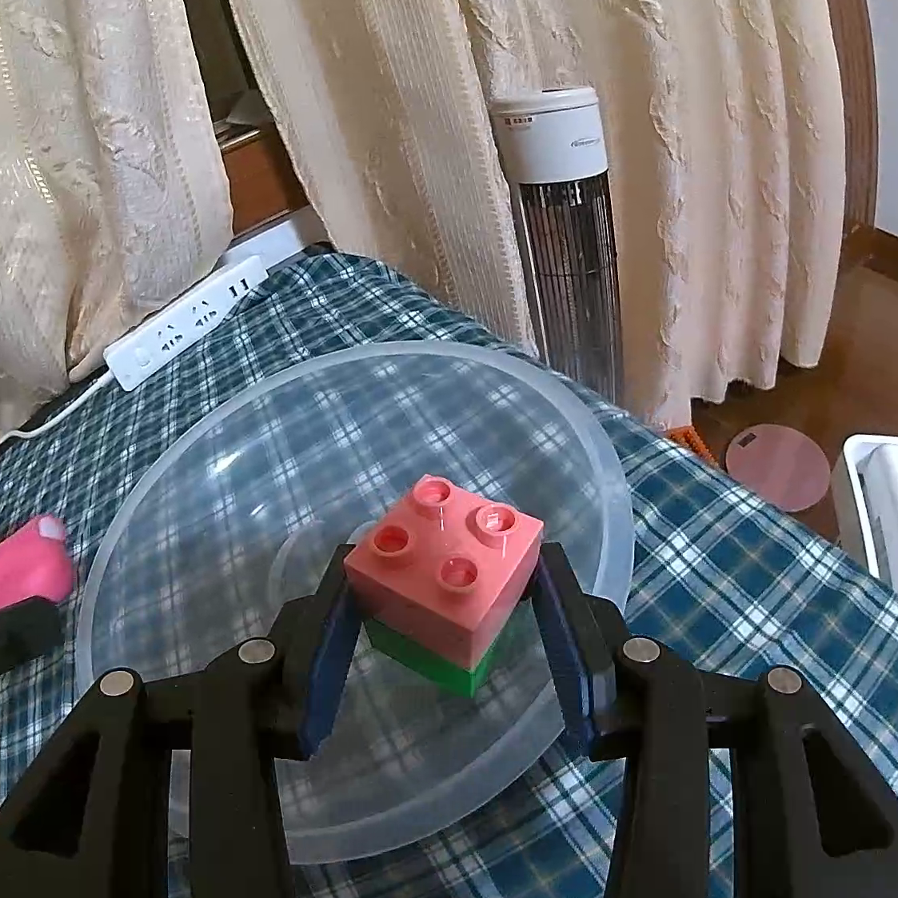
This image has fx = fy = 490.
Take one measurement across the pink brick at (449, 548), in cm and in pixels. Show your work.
Physical span ≈ 3.5 cm
Edge pixels: (402, 632), (479, 496)
Apparent span = √((479 - 402)² + (632 - 496)²) = 156 px
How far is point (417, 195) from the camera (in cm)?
48.3
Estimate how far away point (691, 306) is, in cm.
82.6
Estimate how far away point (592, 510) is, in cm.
17.6
